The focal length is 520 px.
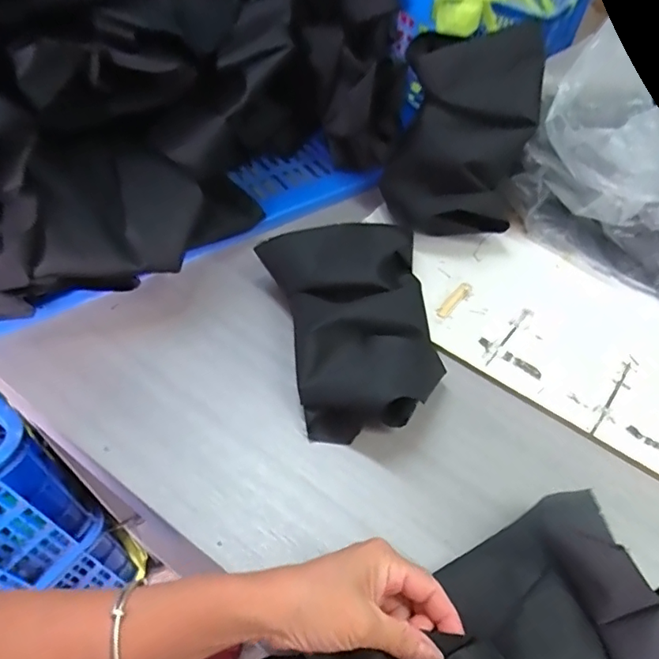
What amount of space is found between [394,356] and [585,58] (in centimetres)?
37.5

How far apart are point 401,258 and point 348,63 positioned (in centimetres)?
25.1

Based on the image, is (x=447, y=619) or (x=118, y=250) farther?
(x=118, y=250)

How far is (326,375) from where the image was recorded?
0.459 m

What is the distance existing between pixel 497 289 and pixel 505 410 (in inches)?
6.37

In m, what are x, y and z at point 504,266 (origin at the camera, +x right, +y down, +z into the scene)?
(0.204, -0.072, 0.603)

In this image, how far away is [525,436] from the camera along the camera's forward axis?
455 mm

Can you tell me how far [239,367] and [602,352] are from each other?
1.198 feet

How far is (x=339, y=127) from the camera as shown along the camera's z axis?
2.031 ft

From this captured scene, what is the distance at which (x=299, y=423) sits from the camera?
1.538ft

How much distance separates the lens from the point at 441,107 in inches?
22.52

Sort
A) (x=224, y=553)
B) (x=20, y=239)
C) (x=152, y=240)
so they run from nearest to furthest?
(x=224, y=553) → (x=20, y=239) → (x=152, y=240)

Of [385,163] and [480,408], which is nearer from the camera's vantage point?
[480,408]

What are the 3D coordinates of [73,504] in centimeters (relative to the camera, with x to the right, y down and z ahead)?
(-37.3, 25.7, 76.7)

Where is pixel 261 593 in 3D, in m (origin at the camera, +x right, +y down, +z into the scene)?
(-0.042, 0.164, 0.317)

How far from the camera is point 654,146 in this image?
0.496 metres

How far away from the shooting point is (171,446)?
1.511ft

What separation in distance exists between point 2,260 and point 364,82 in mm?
385

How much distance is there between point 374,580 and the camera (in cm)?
32.7

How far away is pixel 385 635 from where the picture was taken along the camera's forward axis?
317 millimetres

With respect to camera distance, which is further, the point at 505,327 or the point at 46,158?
the point at 505,327

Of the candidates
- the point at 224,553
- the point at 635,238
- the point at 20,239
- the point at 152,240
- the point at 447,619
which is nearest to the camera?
the point at 447,619

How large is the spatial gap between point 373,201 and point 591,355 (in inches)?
12.14
